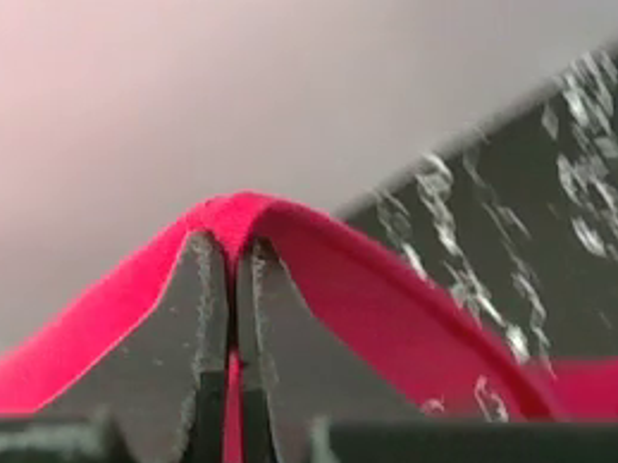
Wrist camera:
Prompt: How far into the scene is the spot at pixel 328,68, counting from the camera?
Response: 68.9 centimeters

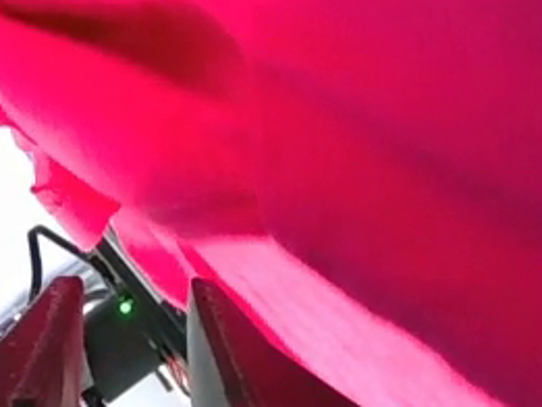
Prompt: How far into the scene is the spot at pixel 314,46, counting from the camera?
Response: 9.8 centimeters

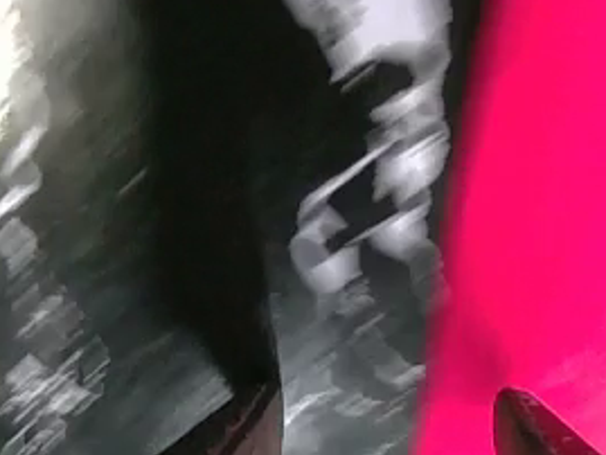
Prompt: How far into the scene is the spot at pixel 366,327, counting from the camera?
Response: 14.5 centimeters

